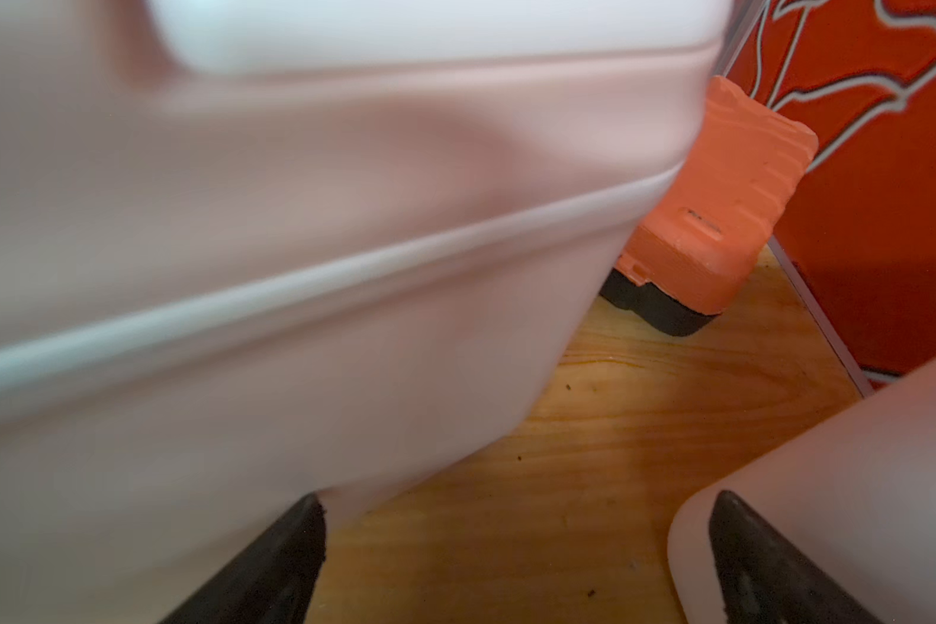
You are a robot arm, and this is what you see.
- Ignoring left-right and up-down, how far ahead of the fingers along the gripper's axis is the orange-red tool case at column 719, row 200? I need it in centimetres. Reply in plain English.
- The gripper's remaining advance to be level with the orange-red tool case is 13.9 centimetres.
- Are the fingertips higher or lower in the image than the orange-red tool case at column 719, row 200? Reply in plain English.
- The fingertips are lower in the image.
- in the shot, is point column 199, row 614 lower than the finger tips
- Yes.
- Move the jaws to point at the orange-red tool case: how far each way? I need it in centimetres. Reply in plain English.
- The alignment correction needed for the orange-red tool case in the tool frame is 10.0 centimetres to the right and 3.5 centimetres up.
